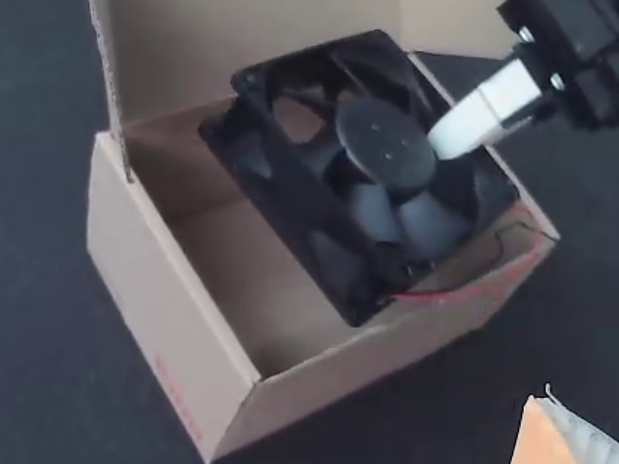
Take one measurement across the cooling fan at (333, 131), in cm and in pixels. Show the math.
Actual span ≈ 9.7 cm
Opposite edges: (276, 59), (439, 265)
Apparent span = √((439 - 276)² + (265 - 59)²) = 263 px
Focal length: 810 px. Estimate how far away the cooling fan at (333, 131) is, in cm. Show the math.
Distance = focal length · actual span / apparent span = 810 · 9.7 / 263 = 29.9 cm
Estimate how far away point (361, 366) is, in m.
0.34
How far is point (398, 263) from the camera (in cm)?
27.8
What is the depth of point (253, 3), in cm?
32.9
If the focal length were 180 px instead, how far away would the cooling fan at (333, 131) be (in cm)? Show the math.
Distance = focal length · actual span / apparent span = 180 · 9.7 / 263 = 6.6 cm
